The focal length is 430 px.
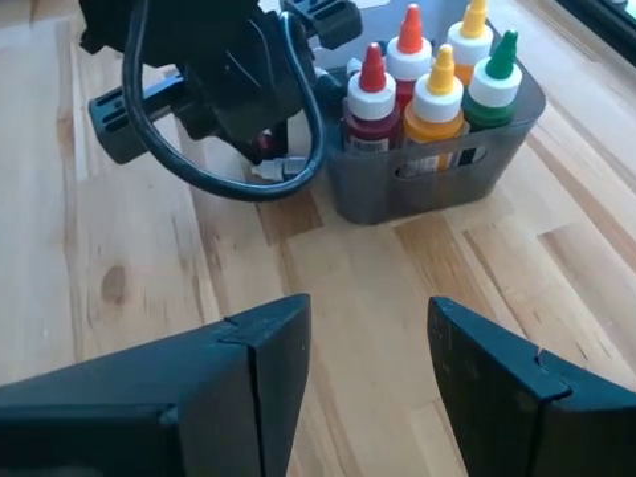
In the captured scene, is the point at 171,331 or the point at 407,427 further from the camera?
the point at 171,331

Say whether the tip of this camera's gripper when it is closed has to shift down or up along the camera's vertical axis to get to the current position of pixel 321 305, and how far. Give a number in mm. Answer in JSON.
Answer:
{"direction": "down", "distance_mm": 25}

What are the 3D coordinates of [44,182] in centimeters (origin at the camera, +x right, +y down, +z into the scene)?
(-22.4, -4.6, 35.8)

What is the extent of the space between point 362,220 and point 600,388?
0.25 meters

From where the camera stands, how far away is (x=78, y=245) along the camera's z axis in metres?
0.32

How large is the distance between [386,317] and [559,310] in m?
0.11

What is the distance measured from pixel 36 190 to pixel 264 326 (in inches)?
14.03

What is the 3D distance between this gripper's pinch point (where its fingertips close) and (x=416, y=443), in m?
0.16

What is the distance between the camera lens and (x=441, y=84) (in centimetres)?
21.9

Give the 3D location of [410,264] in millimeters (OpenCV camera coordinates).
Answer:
(63, 18, 291)

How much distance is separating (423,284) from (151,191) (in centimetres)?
22.1

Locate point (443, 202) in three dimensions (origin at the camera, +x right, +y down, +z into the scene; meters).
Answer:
(0.088, -0.025, 0.297)

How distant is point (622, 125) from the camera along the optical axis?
1.122 feet

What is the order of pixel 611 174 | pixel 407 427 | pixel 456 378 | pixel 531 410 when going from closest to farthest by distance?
pixel 531 410 < pixel 456 378 < pixel 407 427 < pixel 611 174

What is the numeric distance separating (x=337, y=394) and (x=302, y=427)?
0.087ft

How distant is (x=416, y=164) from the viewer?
9.84 inches

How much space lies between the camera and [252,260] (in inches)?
11.93

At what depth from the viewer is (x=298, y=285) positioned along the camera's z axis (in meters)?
0.29

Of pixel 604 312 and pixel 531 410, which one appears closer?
pixel 531 410

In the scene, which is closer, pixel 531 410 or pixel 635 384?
pixel 531 410

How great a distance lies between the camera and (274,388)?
0.07m

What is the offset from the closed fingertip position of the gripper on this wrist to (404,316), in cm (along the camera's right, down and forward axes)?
(4.1, 3.1, 16.3)

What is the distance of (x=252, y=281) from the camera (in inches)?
11.58

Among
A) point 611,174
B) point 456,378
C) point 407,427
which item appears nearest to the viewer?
point 456,378

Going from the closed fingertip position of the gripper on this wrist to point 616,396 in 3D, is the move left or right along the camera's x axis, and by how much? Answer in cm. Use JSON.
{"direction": "right", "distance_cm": 2.6}

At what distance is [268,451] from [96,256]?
29.2 centimetres

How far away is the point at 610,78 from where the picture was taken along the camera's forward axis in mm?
371
